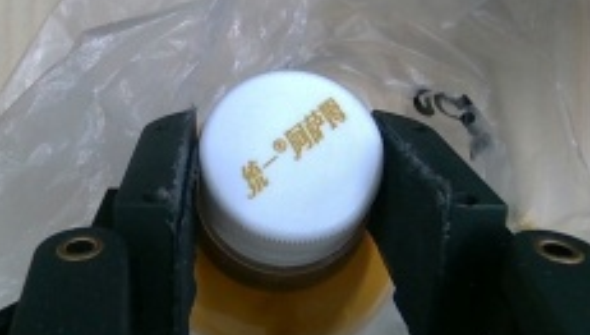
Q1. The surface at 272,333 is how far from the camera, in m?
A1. 0.094 m

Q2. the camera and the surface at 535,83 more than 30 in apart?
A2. no

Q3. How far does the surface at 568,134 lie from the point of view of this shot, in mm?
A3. 286 mm

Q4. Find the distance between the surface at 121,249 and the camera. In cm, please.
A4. 6.8 cm

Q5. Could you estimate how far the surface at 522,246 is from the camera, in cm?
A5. 7.4 cm

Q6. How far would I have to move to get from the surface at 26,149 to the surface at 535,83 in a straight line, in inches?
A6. 9.7 in

